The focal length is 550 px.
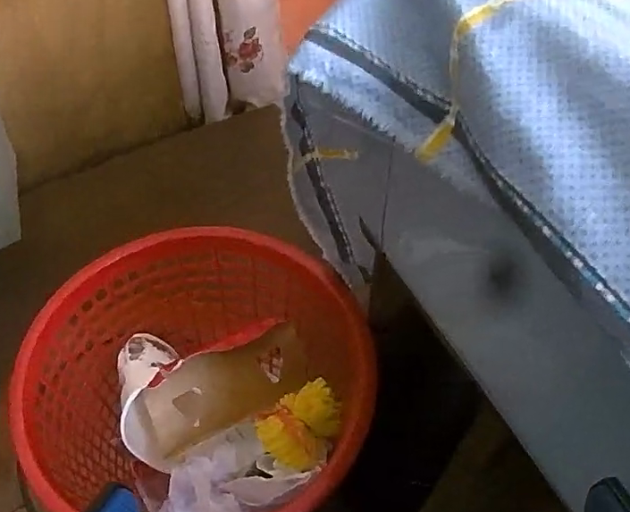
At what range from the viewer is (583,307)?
0.110 metres

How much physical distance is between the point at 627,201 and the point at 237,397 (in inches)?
10.47

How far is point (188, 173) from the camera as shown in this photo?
133.9cm

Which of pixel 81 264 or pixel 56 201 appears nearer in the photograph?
pixel 81 264

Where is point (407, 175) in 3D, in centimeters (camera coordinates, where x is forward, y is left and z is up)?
(17.5, -3.0, 2.6)

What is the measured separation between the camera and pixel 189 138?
4.771 feet

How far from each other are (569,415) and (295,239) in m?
1.047

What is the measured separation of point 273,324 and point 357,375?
82 millimetres

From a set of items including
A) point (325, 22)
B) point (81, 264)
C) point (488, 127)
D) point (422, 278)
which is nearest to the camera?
point (488, 127)

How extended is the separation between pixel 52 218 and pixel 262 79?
2.424 ft

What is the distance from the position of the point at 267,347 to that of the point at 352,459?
0.366 ft

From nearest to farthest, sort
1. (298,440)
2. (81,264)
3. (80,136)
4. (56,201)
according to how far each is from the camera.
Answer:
(298,440) < (81,264) < (56,201) < (80,136)

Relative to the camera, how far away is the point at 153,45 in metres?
1.405

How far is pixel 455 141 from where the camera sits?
14.4cm

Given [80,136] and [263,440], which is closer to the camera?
[263,440]

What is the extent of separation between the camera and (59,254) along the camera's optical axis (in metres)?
1.140

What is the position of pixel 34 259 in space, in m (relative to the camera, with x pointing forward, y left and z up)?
(1.126, 0.629, 0.010)

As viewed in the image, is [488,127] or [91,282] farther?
[91,282]

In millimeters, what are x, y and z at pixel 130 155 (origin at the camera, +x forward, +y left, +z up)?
(1398, 489, 276)

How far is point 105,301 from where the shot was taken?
0.334m

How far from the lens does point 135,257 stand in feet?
1.101

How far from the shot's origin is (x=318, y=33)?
162 millimetres

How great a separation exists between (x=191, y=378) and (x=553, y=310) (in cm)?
23.1
